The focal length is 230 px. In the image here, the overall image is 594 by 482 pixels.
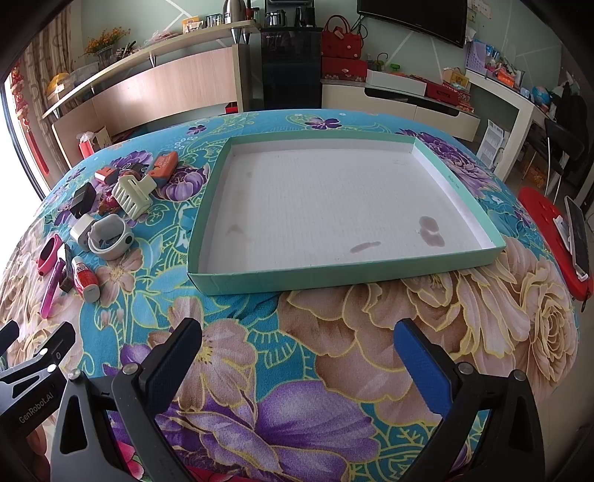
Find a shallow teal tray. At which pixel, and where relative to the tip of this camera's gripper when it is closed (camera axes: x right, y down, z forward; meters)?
(297,277), offset (0.000, -0.021, 0.025)

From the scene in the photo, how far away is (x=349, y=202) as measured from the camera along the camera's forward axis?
230 mm

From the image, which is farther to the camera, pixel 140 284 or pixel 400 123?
pixel 400 123

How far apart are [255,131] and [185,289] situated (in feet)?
0.99

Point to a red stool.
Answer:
(549, 237)

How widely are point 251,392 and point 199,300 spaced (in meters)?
0.08

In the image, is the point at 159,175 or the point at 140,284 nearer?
the point at 140,284

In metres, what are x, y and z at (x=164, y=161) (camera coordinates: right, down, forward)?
(-0.194, -0.138, 0.275)

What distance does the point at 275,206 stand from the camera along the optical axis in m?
0.23

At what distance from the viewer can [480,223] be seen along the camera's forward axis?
19.2 cm

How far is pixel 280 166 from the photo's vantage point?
0.28m

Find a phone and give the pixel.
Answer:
(578, 237)

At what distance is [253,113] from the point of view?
405 mm

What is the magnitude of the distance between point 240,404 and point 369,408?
8.2cm

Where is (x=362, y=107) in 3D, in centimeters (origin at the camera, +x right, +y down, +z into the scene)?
(40.8, -90.4, 114.1)

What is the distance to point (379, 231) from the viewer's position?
0.20 metres

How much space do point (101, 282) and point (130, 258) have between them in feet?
0.15

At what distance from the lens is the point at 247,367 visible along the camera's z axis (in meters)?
0.13

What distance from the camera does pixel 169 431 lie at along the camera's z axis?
100mm

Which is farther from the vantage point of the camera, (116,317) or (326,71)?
(326,71)
